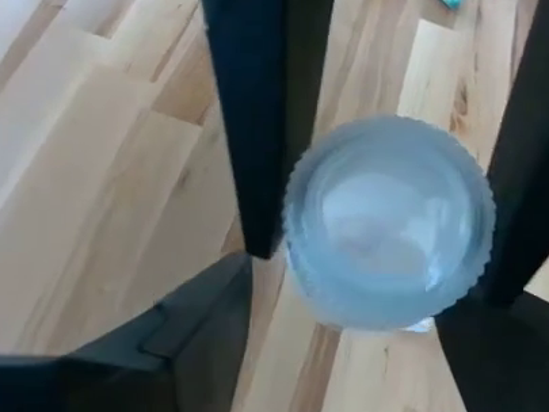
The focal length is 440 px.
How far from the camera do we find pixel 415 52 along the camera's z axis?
0.359 meters

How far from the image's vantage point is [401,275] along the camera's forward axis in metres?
0.072

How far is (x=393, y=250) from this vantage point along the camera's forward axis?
7.2cm

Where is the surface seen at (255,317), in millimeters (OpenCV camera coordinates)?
(-11, 69, 274)

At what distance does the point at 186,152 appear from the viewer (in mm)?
308

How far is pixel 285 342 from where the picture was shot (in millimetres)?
272

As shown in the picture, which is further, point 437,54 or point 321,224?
point 437,54

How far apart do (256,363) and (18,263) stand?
6.06 inches

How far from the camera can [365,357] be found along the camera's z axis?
0.273 m

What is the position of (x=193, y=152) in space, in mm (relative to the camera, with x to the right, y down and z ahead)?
(-55, -37, 308)

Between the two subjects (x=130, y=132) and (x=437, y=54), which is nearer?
(x=130, y=132)

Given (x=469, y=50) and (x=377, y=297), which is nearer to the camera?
(x=377, y=297)

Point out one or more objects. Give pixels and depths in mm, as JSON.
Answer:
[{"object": "pale ribbed cap", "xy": [388, 220], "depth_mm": 73}]

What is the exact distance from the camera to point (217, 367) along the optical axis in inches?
3.07

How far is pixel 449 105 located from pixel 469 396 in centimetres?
30.4

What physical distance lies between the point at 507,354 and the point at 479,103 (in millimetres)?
325

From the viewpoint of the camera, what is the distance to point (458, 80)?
0.353 m

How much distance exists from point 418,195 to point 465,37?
36.4 centimetres
